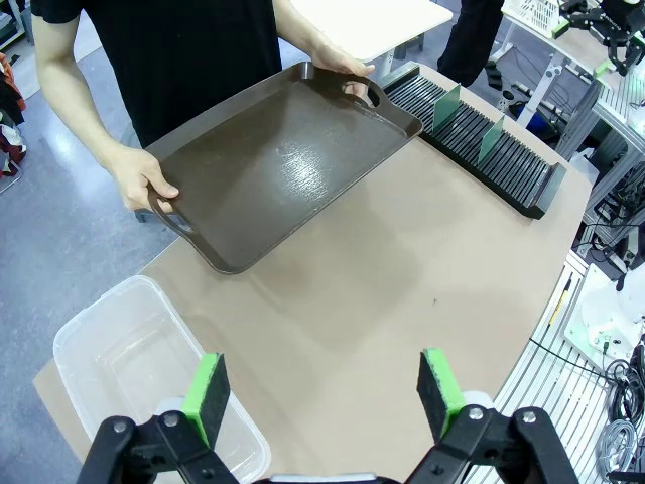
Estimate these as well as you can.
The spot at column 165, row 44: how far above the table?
About 26.1 centimetres.
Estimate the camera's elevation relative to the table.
About 55.9 centimetres.
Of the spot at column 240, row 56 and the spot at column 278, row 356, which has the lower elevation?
The spot at column 278, row 356.
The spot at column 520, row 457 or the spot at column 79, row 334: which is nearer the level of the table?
The spot at column 79, row 334.
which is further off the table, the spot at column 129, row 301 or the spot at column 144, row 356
The spot at column 129, row 301.
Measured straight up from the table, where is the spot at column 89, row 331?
About 7.9 centimetres.
